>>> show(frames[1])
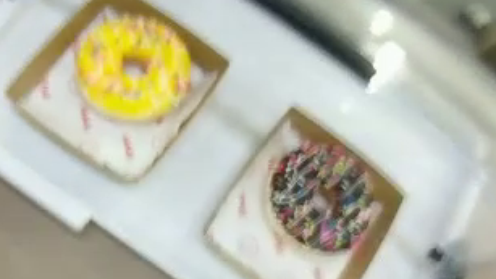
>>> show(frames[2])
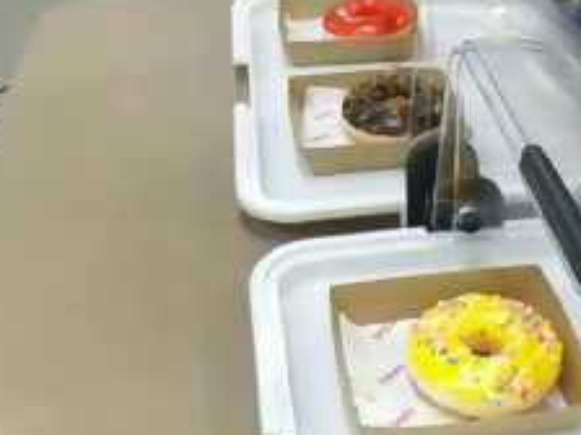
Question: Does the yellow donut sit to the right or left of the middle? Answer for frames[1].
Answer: left

